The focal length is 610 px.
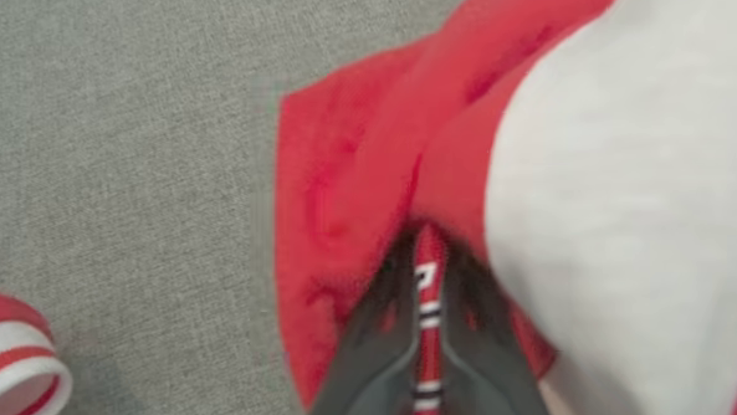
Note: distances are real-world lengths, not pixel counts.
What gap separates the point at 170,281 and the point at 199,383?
0.103ft

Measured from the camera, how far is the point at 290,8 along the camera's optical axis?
0.22m

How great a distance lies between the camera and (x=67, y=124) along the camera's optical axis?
21.0 cm

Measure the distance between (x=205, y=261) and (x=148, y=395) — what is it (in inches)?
1.55

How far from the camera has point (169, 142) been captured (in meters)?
0.20

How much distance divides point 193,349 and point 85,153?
80mm

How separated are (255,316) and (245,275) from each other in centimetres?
1.3

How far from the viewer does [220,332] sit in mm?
169

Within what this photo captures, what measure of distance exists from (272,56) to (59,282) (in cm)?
9.8

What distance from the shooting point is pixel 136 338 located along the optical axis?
17.1cm

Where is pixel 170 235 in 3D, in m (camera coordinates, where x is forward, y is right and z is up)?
(0.184, -0.059, -0.008)

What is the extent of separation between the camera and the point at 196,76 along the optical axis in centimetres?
21.1

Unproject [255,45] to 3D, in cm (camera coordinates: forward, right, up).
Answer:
(21.4, -3.9, 5.6)

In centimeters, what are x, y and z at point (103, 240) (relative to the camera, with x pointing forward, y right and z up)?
(18.7, -7.9, -1.0)

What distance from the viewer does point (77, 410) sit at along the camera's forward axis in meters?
0.17

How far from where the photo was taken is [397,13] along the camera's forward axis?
212 millimetres

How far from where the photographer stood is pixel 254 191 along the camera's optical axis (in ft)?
0.61

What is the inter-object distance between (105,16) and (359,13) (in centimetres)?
9.9
